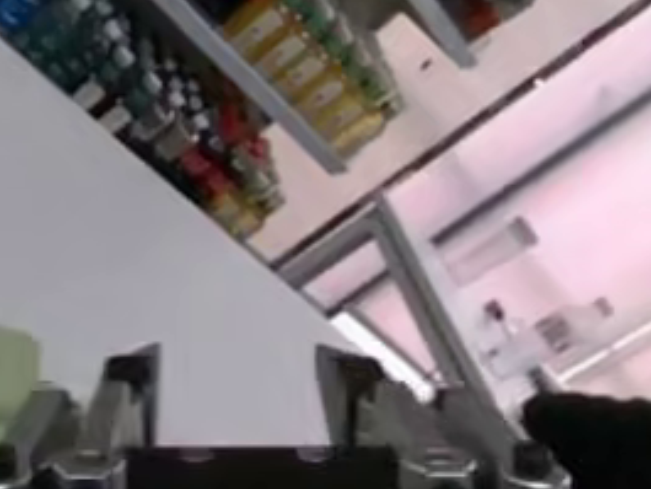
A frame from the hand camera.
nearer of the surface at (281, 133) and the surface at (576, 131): The surface at (281, 133).
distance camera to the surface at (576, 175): 9 ft.
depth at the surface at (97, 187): 2 ft.
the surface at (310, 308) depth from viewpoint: 3 ft.
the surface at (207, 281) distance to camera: 2 ft.
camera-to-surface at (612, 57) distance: 9 ft.
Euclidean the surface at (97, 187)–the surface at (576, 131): 8 ft.
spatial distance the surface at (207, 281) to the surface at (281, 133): 5 ft.
